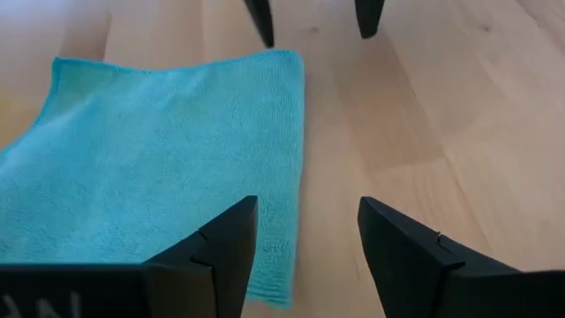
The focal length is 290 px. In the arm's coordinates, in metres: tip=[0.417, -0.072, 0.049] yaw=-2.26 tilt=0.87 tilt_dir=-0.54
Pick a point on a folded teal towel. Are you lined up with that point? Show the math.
Folded teal towel: pixel (151, 168)
Where the gripper would land if lowered vertically: (321, 244)
Offset right in the image ≈ -0.114 m
Offset up in the image ≈ 0.055 m
Image right, in the arm's axes = (cos(yaw), sin(yaw)) = (cos(-2.26), sin(-2.26)) = (-0.636, -0.772)
Image up, in the arm's axes = (-sin(yaw), cos(yaw)) = (0.772, -0.636)
Move = offset right * image right + offset up * image up = -0.114 * (-0.636, -0.772) + 0.055 * (0.772, -0.636) = (0.115, 0.053) m
Goal = tip + move = (0.417, -0.072) + (0.115, 0.053) = (0.532, -0.019) m
Length of the move = sqrt(0.115^2 + 0.053^2) = 0.127 m
Lined up (within 0.02 m)? 0.127 >= 0.02, so no
